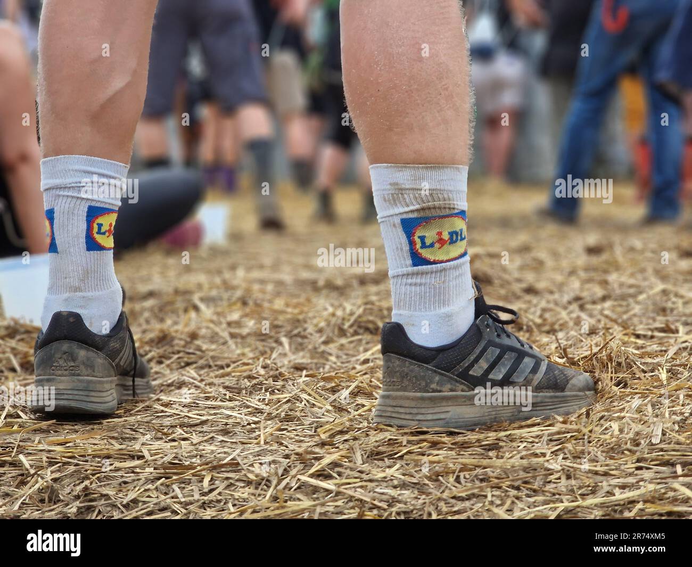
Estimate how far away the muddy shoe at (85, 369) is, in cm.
118.0
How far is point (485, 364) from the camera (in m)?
1.13
